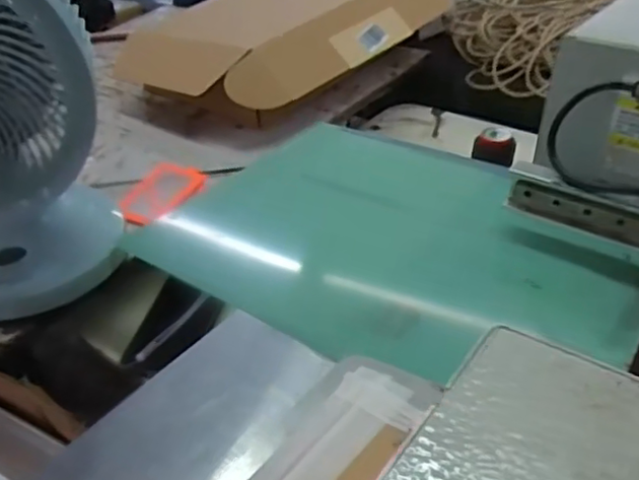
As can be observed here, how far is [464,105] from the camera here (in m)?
1.075

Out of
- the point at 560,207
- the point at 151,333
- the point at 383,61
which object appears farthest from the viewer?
the point at 383,61

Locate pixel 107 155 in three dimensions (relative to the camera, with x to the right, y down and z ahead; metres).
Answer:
(-0.282, -0.109, 0.858)

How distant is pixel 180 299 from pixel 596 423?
565mm

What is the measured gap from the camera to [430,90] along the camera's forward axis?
103.5 centimetres

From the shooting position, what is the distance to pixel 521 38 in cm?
99.3

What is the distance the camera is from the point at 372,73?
97.0 cm

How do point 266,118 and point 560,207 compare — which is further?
point 266,118

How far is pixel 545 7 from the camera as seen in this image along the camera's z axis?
101.5 centimetres

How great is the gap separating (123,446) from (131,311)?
0.270 metres

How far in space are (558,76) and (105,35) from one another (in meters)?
0.868

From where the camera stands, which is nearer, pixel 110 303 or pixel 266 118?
pixel 110 303

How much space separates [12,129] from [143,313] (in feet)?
0.727

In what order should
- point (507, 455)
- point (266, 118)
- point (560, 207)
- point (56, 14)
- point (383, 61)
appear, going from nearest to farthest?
point (507, 455) → point (56, 14) → point (560, 207) → point (266, 118) → point (383, 61)

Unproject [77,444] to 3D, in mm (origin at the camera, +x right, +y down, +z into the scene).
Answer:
(-157, 133, 400)

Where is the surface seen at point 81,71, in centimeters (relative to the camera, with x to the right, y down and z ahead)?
(-17.7, -12.3, 48.6)

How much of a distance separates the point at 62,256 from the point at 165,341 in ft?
0.416

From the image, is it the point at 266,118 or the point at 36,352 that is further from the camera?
the point at 266,118

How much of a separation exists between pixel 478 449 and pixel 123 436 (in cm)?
34.2

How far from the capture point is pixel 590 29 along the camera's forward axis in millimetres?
592

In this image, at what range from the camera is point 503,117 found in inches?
42.08

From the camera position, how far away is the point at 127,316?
0.651 meters

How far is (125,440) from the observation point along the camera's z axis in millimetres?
401
